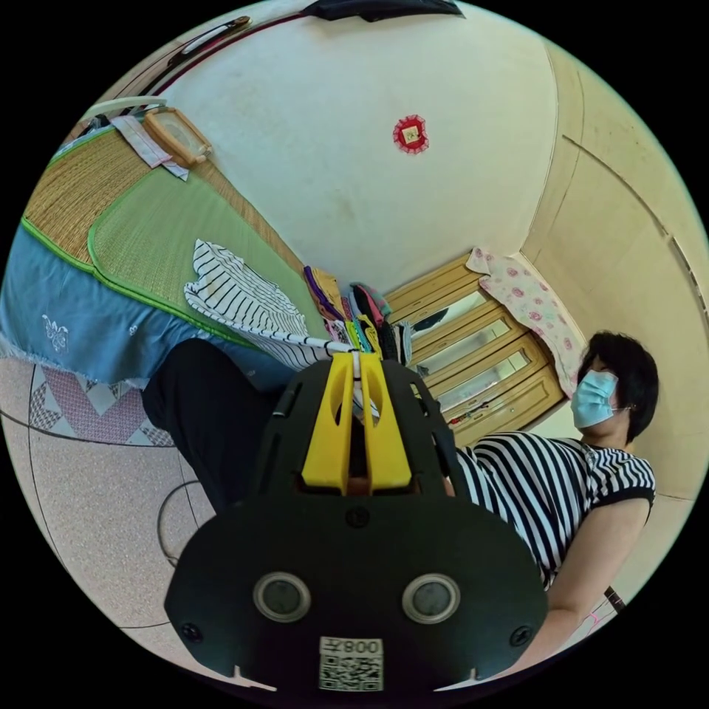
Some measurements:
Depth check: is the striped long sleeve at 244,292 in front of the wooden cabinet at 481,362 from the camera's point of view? Yes.
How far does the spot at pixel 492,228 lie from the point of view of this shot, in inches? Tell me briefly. In camera coordinates, the spot at pixel 492,228 has a depth of 94.3 inches.
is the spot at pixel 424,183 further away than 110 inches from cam No.
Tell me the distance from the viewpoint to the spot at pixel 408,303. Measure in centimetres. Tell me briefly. The range from the camera to the spot at pixel 408,303 is 289.8 centimetres.
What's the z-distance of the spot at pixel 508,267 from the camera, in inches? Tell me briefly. From the viewpoint of this photo, the spot at pixel 508,267 is 95.3 inches away.
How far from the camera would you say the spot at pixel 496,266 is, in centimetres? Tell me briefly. The spot at pixel 496,266 lies at roughly 249.1 centimetres from the camera.
